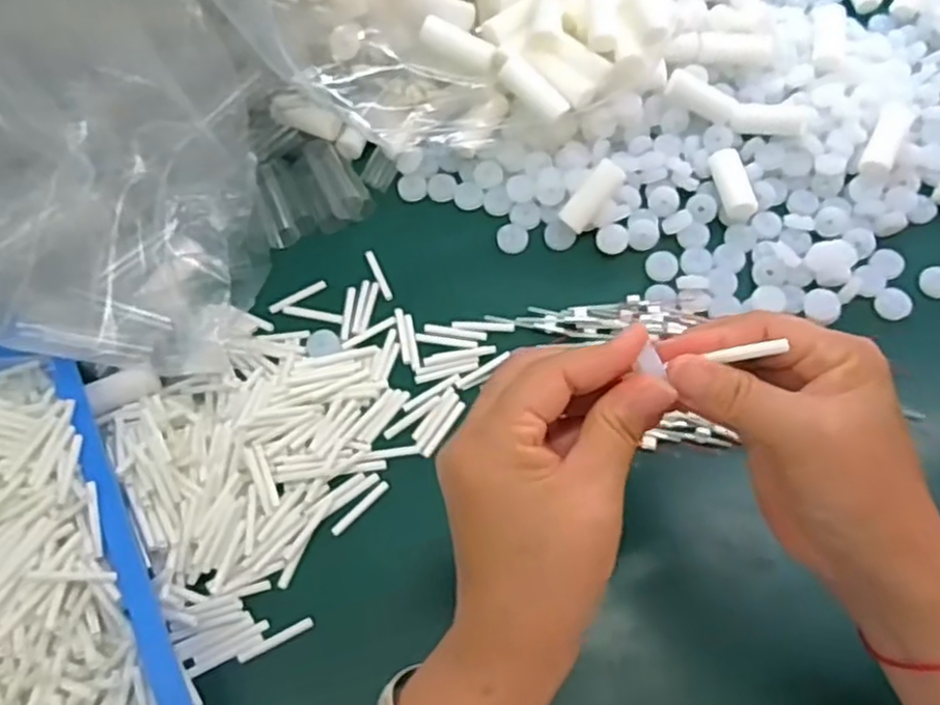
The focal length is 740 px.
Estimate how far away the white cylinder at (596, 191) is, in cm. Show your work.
Opposite edges: (617, 165), (568, 227)
Real size ≈ 5.3 cm
Size in the image = √((617 - 568)² + (227 - 165)²) = 79 px
Distance from the camera = focal length · real size / size in the image = 740 · 5.3 / 79 = 49.6 cm
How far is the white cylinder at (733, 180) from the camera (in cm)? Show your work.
Opposite edges: (722, 149), (744, 222)
Real size ≈ 5.3 cm
Size in the image = √((744 - 722)² + (222 - 149)²) = 76 px
Distance from the camera = focal length · real size / size in the image = 740 · 5.3 / 76 = 51.6 cm
